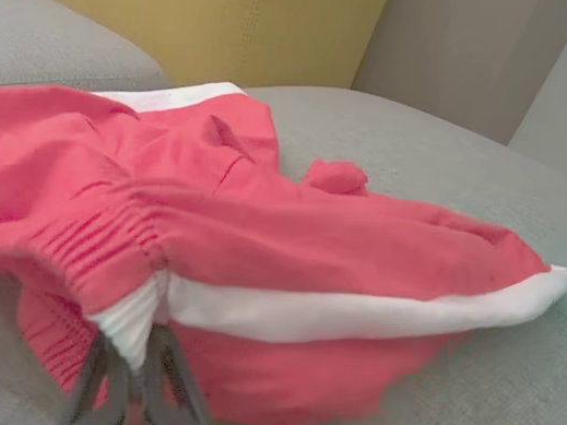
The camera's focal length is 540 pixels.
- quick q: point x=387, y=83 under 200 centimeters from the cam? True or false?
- True.
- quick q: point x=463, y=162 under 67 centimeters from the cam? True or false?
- True.
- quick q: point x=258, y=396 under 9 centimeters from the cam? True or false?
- False.
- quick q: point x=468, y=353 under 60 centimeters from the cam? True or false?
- True.
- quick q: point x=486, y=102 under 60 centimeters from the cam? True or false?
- False.
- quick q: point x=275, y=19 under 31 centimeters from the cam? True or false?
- False.
